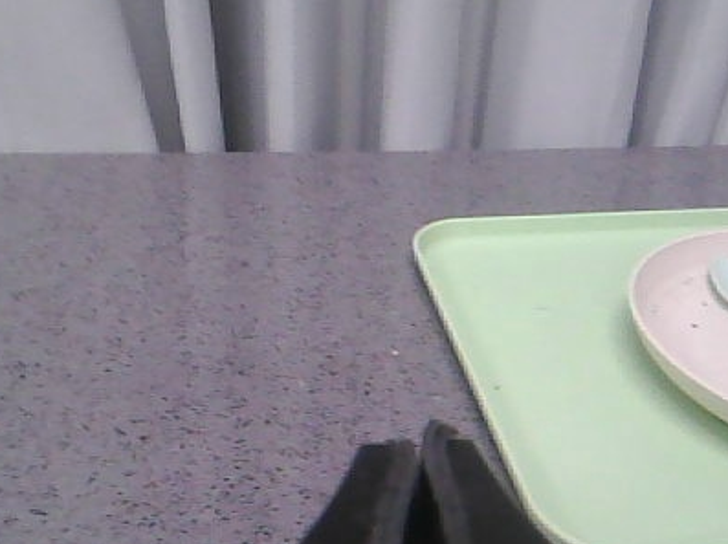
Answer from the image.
From the viewpoint of this photo, the surface at (525, 521) is 9 cm away.
In camera coordinates, the surface at (582, 440) has a depth of 38 cm.
The surface at (413, 222) sits 56 cm from the camera.
The surface at (343, 35) appears at a camera distance of 64 cm.
From the lens, the surface at (596, 497) is about 35 cm away.
